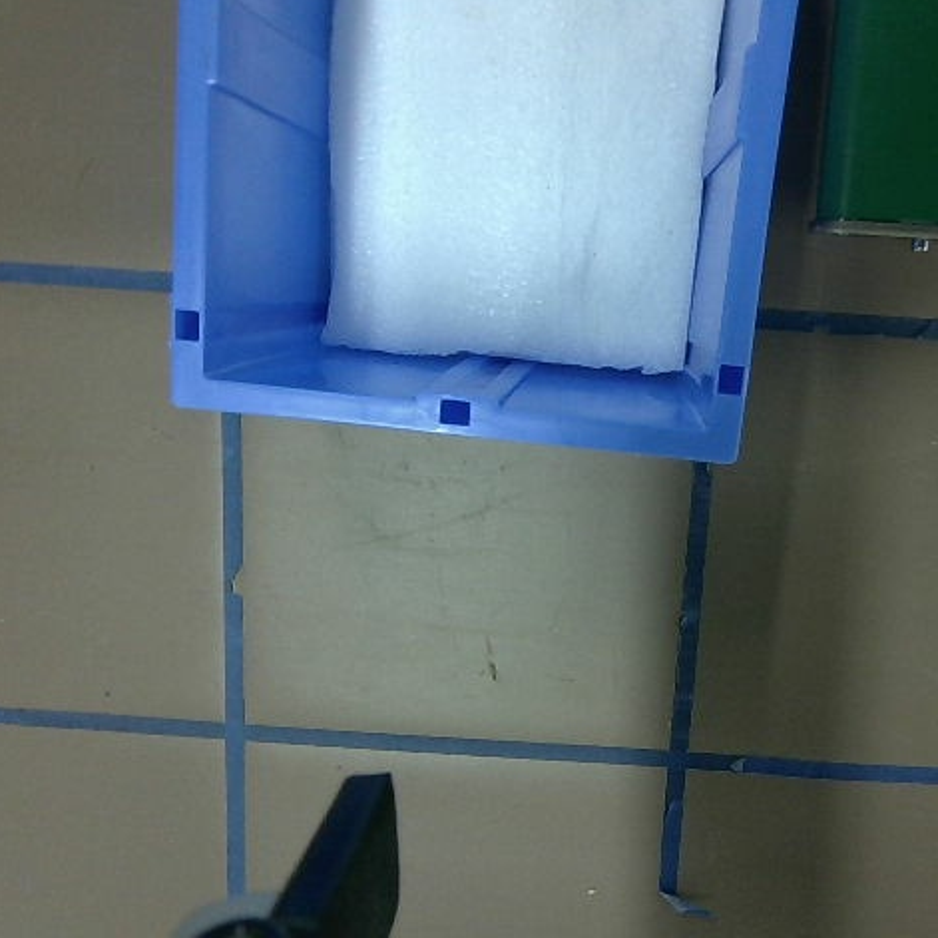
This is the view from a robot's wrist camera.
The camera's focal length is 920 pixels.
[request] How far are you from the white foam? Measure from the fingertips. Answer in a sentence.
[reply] I'd put it at 32.2cm.
